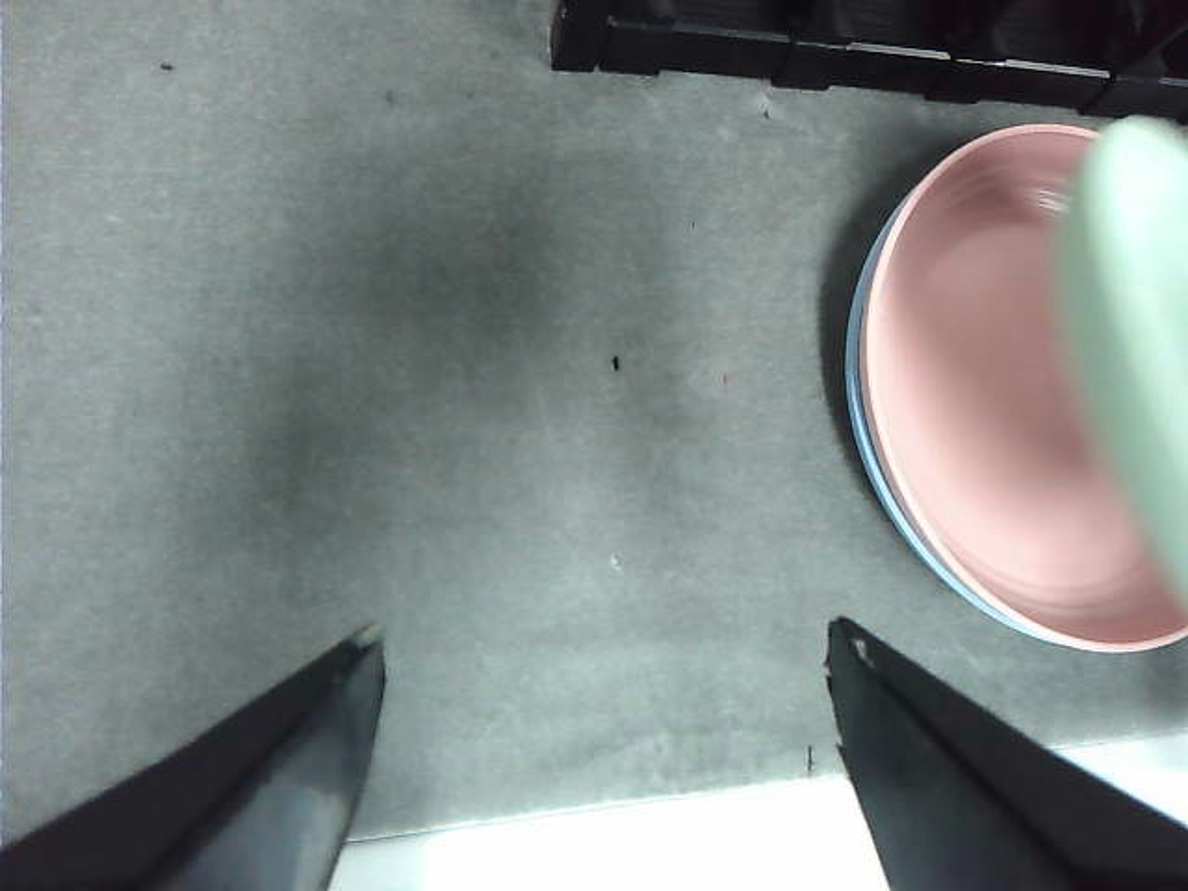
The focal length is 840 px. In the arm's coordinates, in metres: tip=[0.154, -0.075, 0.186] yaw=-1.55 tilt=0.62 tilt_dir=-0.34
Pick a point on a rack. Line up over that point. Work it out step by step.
Rack: at (836, 45)
Going straight down, the gripper lands at: (491, 639)
Gap right in the picture ~ 0.124 m
Gap up in the picture ~ 0.220 m
Picture right, in the arm's axes = (cos(yaw), sin(yaw)) = (cos(-1.55), sin(-1.55)) = (0.021, -1.000)
Picture up, in the arm's axes = (-sin(yaw), cos(yaw)) = (1.000, 0.021)
Move = gap right * picture right + gap up * picture up = 0.124 * (0.021, -1.000) + 0.220 * (1.000, 0.021) = (0.223, -0.119) m
Goal = tip + move = (0.154, -0.075) + (0.223, -0.119) = (0.377, -0.194) m
Distance to move = sqrt(0.223**2 + (-0.119)**2) = 0.253 m
Already lined up (within 0.02 m)? 0.253 >= 0.02, so no
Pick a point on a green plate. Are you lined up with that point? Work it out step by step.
Green plate: at (1135, 316)
Going straight down, the gripper lands at: (491, 639)
Gap right in the picture ~ 0.162 m
Gap up in the picture ~ 0.086 m
Picture right, in the arm's axes = (cos(yaw), sin(yaw)) = (cos(-1.55), sin(-1.55)) = (0.021, -1.000)
Picture up, in the arm's axes = (-sin(yaw), cos(yaw)) = (1.000, 0.021)
Move = gap right * picture right + gap up * picture up = 0.162 * (0.021, -1.000) + 0.086 * (1.000, 0.021) = (0.089, -0.160) m
Goal = tip + move = (0.154, -0.075) + (0.089, -0.160) = (0.243, -0.235) m
Distance to move = sqrt(0.089**2 + (-0.160)**2) = 0.183 m
Lined up (within 0.02 m)? 0.183 >= 0.02, so no
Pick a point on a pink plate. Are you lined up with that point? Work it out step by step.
Pink plate: at (982, 407)
Going straight down, the gripper lands at: (491, 639)
Gap right in the picture ~ 0.191 m
Gap up in the picture ~ 0.088 m
Picture right, in the arm's axes = (cos(yaw), sin(yaw)) = (cos(-1.55), sin(-1.55)) = (0.021, -1.000)
Picture up, in the arm's axes = (-sin(yaw), cos(yaw)) = (1.000, 0.021)
Move = gap right * picture right + gap up * picture up = 0.191 * (0.021, -1.000) + 0.088 * (1.000, 0.021) = (0.092, -0.189) m
Goal = tip + move = (0.154, -0.075) + (0.092, -0.189) = (0.246, -0.264) m
Distance to move = sqrt(0.092**2 + (-0.189)**2) = 0.210 m
Lined up (within 0.02 m)? 0.210 >= 0.02, so no
